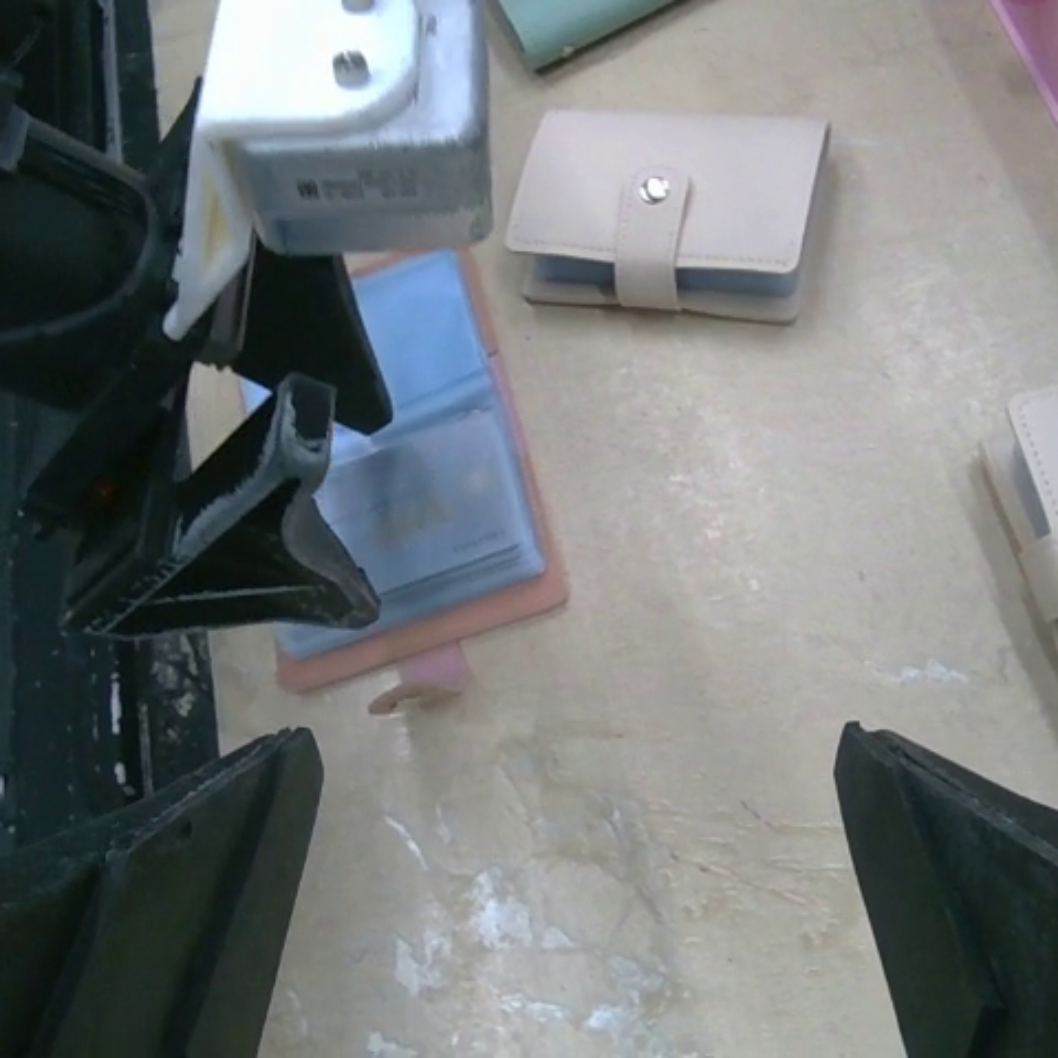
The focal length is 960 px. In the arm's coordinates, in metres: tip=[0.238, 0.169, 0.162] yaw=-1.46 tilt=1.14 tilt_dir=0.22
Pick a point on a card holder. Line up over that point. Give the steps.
Card holder: at (660, 221)
Spot straight below the gripper: (690, 852)
Offset right in the picture ≈ 0.003 m
Offset up in the picture ≈ 0.203 m
Picture right, in the arm's axes = (cos(yaw), sin(yaw)) = (cos(-1.46), sin(-1.46)) = (0.111, -0.994)
Picture up, in the arm's axes = (-sin(yaw), cos(yaw)) = (0.994, 0.111)
Move = offset right × picture right + offset up × picture up = 0.003 × (0.111, -0.994) + 0.203 × (0.994, 0.111) = (0.202, 0.020) m
Goal = tip + move = (0.238, 0.169) + (0.202, 0.020) = (0.440, 0.189) m
Length of the move = √(0.202² + 0.020²) = 0.203 m
Already lined up (within 0.02 m)? 0.203 ≥ 0.02, so no
